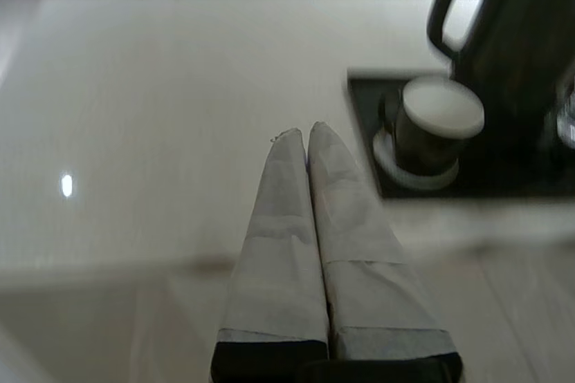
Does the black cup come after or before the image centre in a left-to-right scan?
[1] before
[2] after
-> [2]
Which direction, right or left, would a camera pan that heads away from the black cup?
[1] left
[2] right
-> [1]
